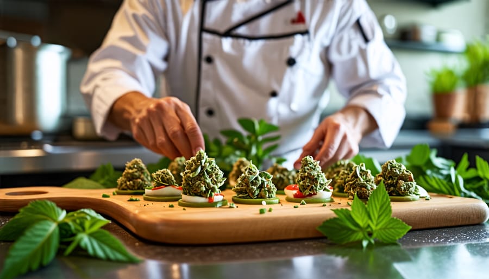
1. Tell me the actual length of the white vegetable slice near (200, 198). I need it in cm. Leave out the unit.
4.8
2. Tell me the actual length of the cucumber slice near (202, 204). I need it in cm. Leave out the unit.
5.6
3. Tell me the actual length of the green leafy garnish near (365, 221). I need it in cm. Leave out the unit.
9.6
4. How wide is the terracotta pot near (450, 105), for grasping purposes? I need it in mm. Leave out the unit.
101
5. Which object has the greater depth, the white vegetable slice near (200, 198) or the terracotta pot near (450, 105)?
terracotta pot
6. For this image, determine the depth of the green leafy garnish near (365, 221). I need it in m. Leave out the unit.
0.797
